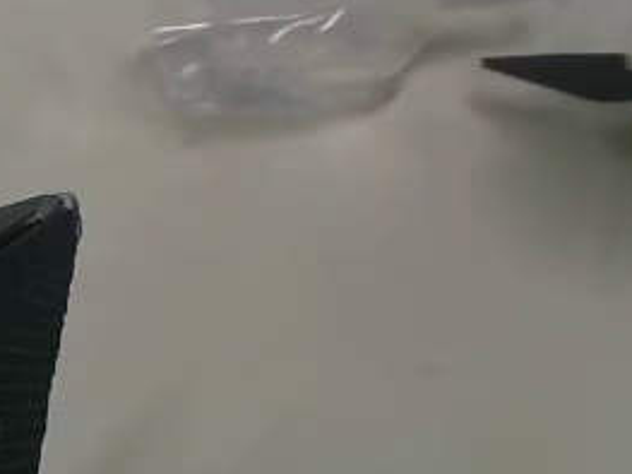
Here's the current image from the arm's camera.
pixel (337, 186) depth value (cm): 29
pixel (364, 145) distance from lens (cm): 31
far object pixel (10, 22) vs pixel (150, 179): pixel (10, 22)
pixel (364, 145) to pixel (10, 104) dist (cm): 11
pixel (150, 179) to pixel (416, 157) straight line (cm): 9
